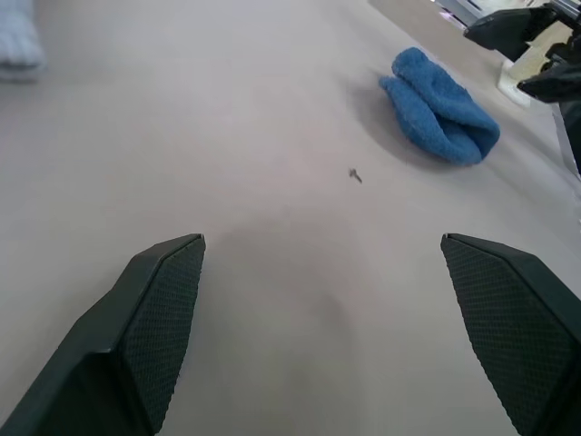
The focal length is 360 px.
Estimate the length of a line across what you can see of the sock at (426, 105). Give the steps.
Physical size ≈ 8.3 cm
Opposite edges: (392, 72), (483, 158)
Apparent size = √((483 - 392)² + (158 - 72)²) = 125 px
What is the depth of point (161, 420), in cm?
6.8
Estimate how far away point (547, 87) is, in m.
0.242
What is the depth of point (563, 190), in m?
0.305
